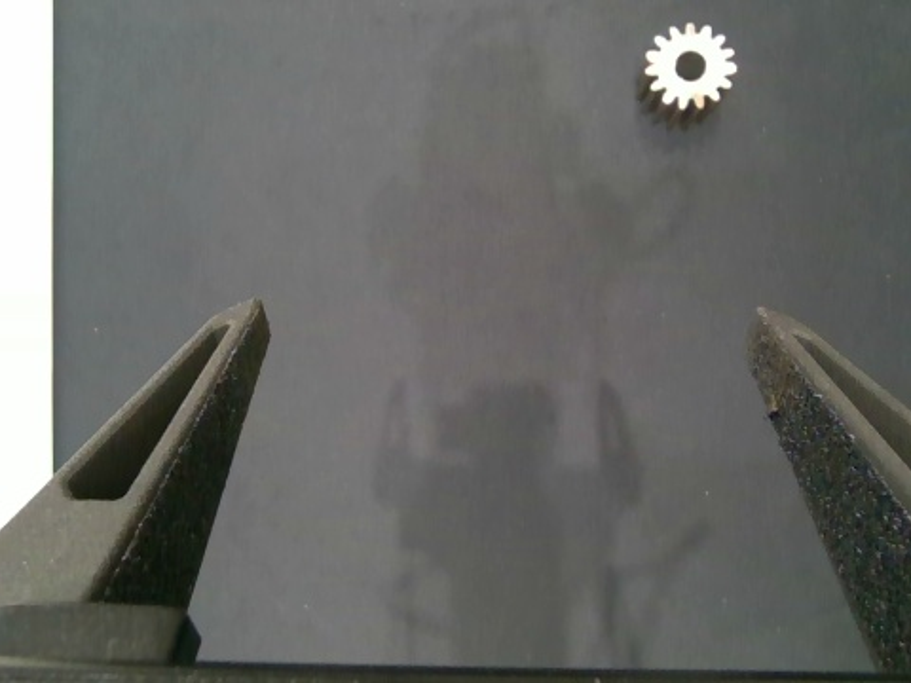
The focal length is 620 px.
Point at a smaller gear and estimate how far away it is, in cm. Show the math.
Position in the image: (686, 82)
Edges: (648, 66), (726, 77)
Apparent size = √((726 − 648)² + (77 − 66)²) = 79 px
Real size ≈ 3.8 cm
Depth = focal length × real size / apparent size = 620 × 3.8 / 79 = 29.8 cm
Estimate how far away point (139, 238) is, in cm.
34.1
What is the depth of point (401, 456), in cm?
32.6
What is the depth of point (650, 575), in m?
0.31
